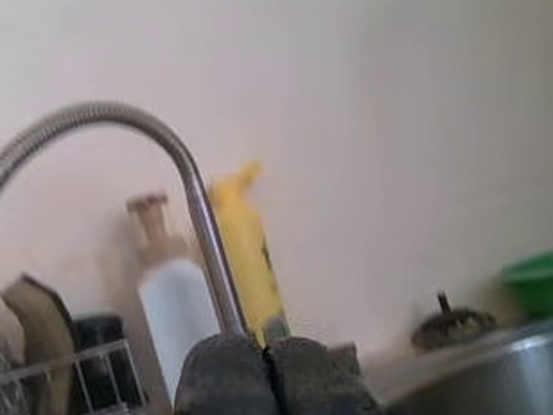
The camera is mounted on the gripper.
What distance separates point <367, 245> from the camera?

0.672 metres.

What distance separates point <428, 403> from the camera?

0.545 metres.

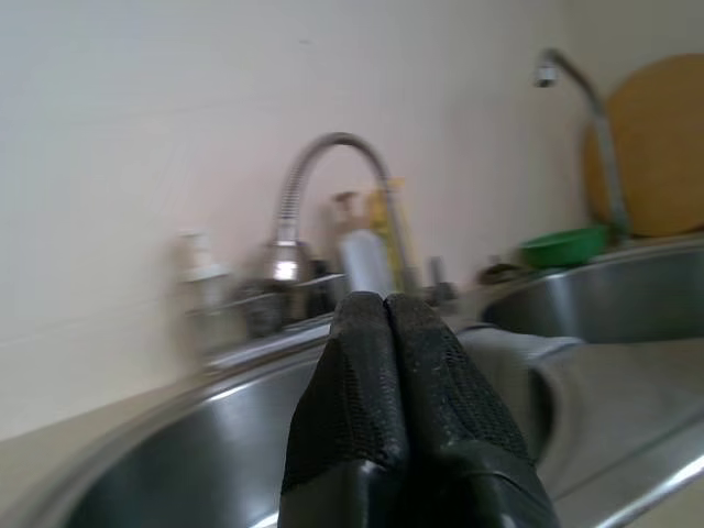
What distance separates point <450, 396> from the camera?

0.062 metres.

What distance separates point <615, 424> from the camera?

0.242 metres.

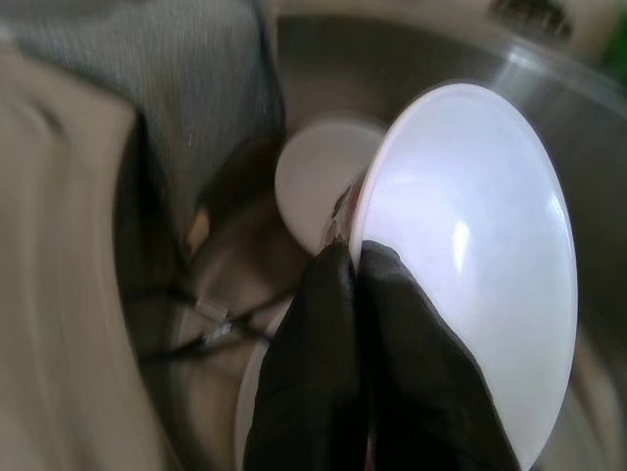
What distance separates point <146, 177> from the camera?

0.177 metres.

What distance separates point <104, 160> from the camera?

0.140 metres.

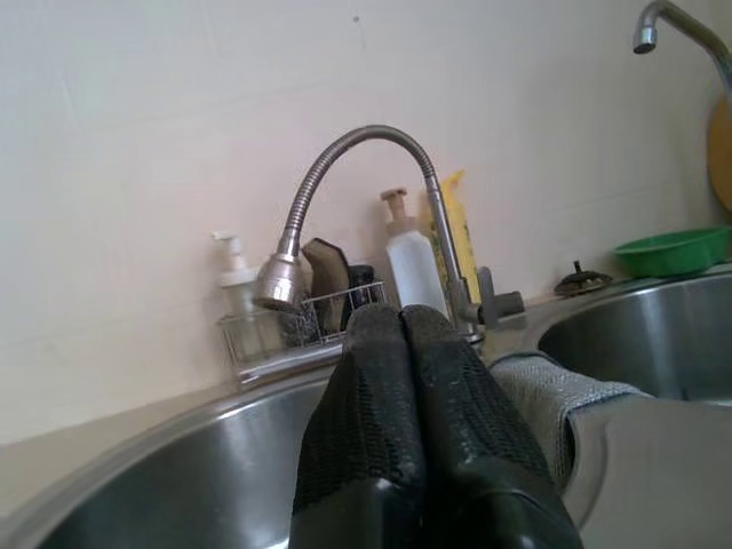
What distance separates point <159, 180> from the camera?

0.562 metres.

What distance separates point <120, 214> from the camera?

0.553 metres.

